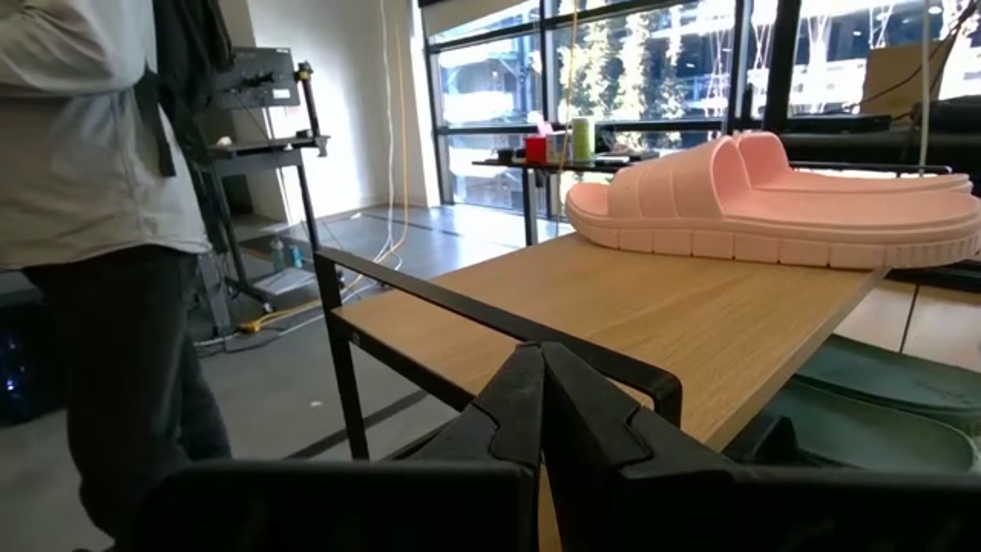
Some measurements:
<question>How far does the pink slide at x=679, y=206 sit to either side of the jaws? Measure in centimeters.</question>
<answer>Right: 9.8cm.</answer>
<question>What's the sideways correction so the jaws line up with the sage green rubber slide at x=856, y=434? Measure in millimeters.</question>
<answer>Right: 239mm.</answer>
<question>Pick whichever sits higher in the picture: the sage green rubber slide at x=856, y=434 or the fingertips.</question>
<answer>The fingertips.</answer>
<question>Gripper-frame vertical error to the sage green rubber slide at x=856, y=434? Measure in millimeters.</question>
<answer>Down: 160mm.</answer>
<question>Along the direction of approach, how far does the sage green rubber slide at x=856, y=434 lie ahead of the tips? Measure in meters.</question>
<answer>Approx. 0.187m.</answer>
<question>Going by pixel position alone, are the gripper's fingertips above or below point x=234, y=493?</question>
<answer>Above.</answer>
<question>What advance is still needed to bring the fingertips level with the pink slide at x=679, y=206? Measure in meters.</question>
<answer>Approx. 0.193m.</answer>
